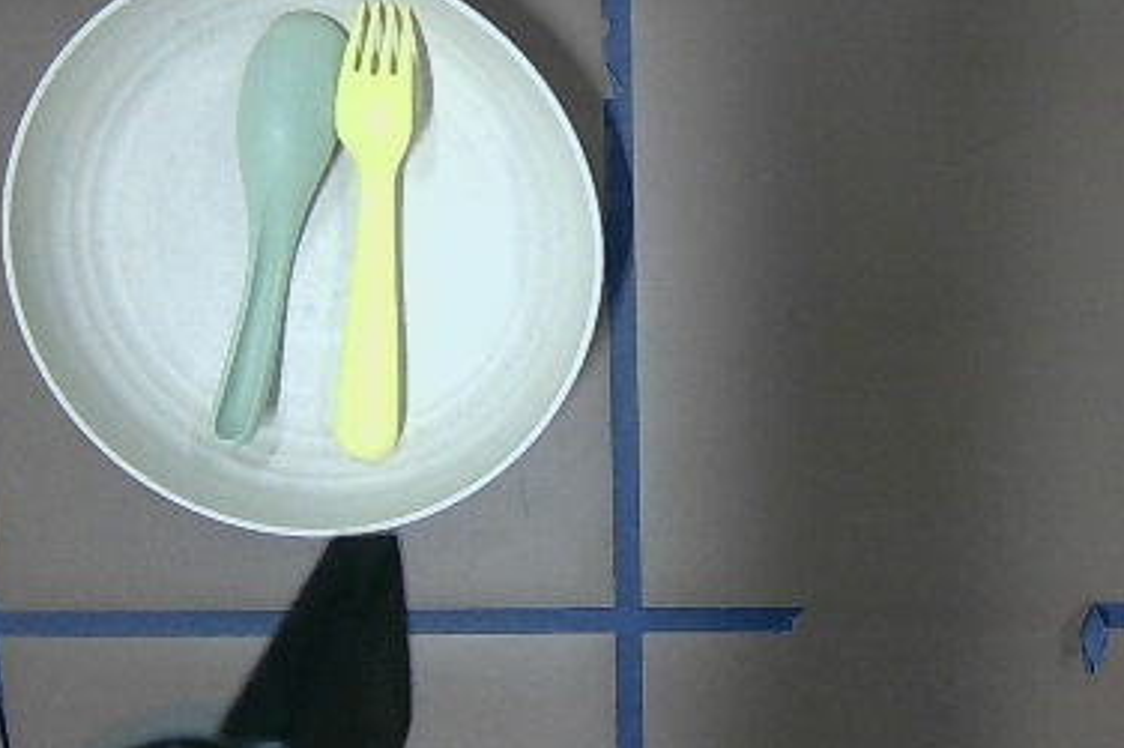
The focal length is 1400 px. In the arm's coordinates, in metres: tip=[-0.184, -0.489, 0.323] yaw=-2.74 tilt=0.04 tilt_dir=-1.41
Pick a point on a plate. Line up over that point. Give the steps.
Plate: at (121, 172)
Where the gripper would land: (767, 179)
Gap right in the image ≈ -0.224 m
Gap up in the image ≈ 0.007 m
Image right, in the arm's axes = (cos(yaw), sin(yaw)) = (cos(-2.74), sin(-2.74)) = (-0.920, -0.391)
Image up, in the arm's axes = (-sin(yaw), cos(yaw)) = (0.391, -0.920)
Move = gap right * image right + gap up * image up = -0.224 * (-0.920, -0.391) + 0.007 * (0.391, -0.920) = (0.209, 0.081) m
Target = tip + move = (-0.184, -0.489) + (0.209, 0.081) = (0.025, -0.408) m
Length of the move = sqrt(0.209^2 + 0.081^2) = 0.224 m
Lined up already (within 0.02 m)? 0.224 >= 0.02, so no
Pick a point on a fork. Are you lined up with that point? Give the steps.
Fork: at (375, 112)
Where the gripper would land: (767, 179)
Gap right in the image ≈ -0.129 m
Gap up in the image ≈ 0.028 m
Image right, in the arm's axes = (cos(yaw), sin(yaw)) = (cos(-2.74), sin(-2.74)) = (-0.920, -0.391)
Image up, in the arm's axes = (-sin(yaw), cos(yaw)) = (0.391, -0.920)
Move = gap right * image right + gap up * image up = -0.129 * (-0.920, -0.391) + 0.028 * (0.391, -0.920) = (0.130, 0.025) m
Target = tip + move = (-0.184, -0.489) + (0.130, 0.025) = (-0.054, -0.464) m
Length of the move = sqrt(0.130^2 + 0.025^2) = 0.132 m
Lined up (within 0.02 m)? 0.132 >= 0.02, so no
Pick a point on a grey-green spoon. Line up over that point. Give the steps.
Grey-green spoon: at (288, 139)
Where the gripper would land: (767, 179)
Gap right in the image ≈ -0.159 m
Gap up in the image ≈ 0.019 m
Image right, in the arm's axes = (cos(yaw), sin(yaw)) = (cos(-2.74), sin(-2.74)) = (-0.920, -0.391)
Image up, in the arm's axes = (-sin(yaw), cos(yaw)) = (0.391, -0.920)
Move = gap right * image right + gap up * image up = -0.159 * (-0.920, -0.391) + 0.019 * (0.391, -0.920) = (0.154, 0.045) m
Target = tip + move = (-0.184, -0.489) + (0.154, 0.045) = (-0.030, -0.444) m
Length of the move = sqrt(0.154^2 + 0.045^2) = 0.160 m
Lined up already (within 0.02 m)? 0.160 >= 0.02, so no
